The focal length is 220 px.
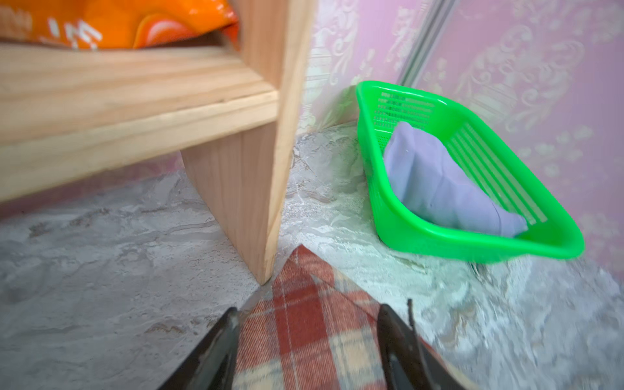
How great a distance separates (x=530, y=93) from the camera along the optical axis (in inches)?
17.27

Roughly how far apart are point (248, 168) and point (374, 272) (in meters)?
0.220

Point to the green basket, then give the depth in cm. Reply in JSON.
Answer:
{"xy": [372, 162], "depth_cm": 29.2}

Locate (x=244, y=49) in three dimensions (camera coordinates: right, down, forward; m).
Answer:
(-0.033, -0.067, 0.110)

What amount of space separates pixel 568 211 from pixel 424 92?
37.3cm

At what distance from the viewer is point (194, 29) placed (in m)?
0.099

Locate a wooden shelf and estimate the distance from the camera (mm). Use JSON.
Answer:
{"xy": [134, 101], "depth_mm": 78}

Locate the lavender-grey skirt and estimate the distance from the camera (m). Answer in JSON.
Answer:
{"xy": [439, 182], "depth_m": 0.306}

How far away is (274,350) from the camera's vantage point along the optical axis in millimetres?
216

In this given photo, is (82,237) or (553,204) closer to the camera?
(82,237)

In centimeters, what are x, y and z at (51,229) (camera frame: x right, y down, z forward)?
(-29.7, 4.1, 25.1)

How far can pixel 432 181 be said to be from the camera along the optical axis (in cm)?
30.8

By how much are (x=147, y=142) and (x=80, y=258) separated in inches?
10.45

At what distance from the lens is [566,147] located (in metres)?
0.424

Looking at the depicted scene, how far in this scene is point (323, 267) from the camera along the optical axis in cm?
27.9

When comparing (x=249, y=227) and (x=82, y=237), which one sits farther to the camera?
(x=82, y=237)

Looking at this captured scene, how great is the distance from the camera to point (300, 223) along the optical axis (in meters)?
0.321

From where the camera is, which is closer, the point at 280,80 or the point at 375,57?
the point at 280,80

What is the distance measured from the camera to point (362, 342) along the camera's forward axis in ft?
0.775

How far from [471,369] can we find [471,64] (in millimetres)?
554
